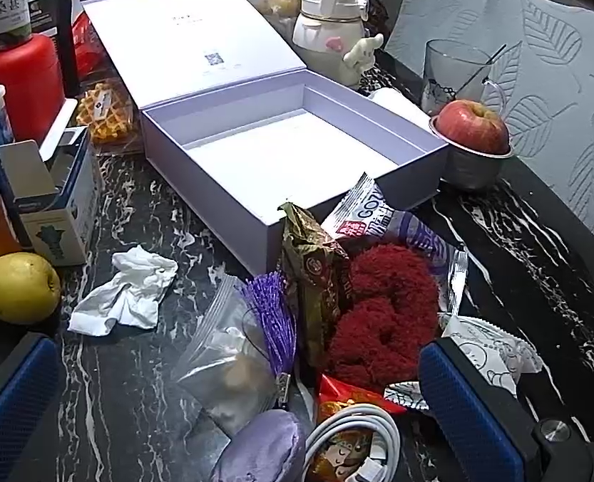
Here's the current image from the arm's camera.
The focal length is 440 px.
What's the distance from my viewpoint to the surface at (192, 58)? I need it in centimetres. Maybe 47.1 cm.
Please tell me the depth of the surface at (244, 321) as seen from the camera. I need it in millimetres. 256 mm or so.
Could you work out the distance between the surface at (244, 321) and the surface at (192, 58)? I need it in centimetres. Roughly 35.1 cm in a straight line.
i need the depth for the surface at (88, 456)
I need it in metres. Approximately 0.217 m.
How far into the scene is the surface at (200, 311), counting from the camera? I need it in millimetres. I'd say 311 mm.
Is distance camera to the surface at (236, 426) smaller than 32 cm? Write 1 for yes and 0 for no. 1
